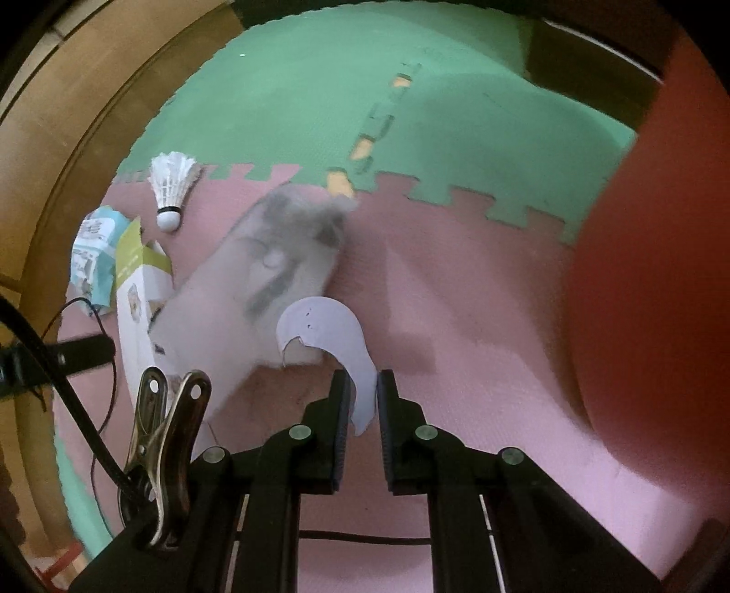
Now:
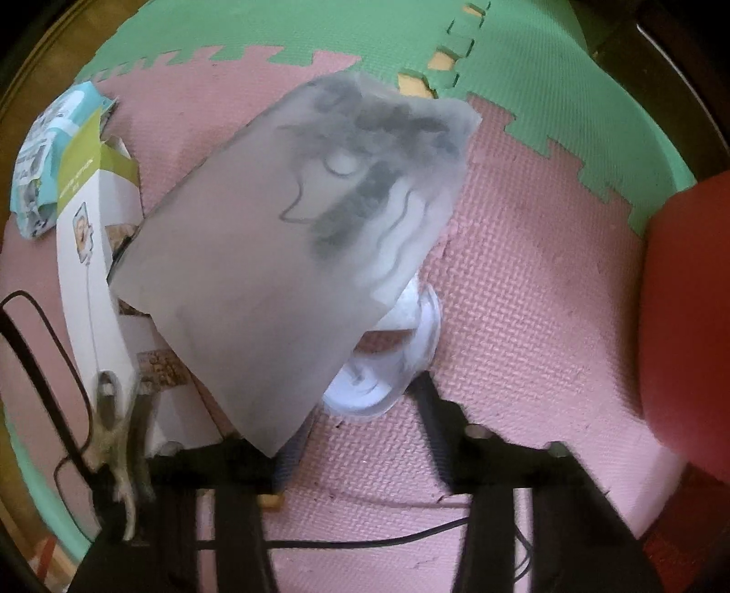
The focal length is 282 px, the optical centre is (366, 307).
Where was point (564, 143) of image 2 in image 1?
[471, 186]
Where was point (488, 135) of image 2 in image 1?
[389, 206]
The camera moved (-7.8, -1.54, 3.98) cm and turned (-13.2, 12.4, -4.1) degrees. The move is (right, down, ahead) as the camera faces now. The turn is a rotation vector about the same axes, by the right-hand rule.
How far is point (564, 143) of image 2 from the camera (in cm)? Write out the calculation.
Match in image 1: (471, 186)
Lens distortion: too large to triangulate
Depth ≈ 11.7 cm
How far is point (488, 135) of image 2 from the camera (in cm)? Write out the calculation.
Match in image 1: (389, 206)
Lens distortion: too large to triangulate
Depth ≈ 11.6 cm
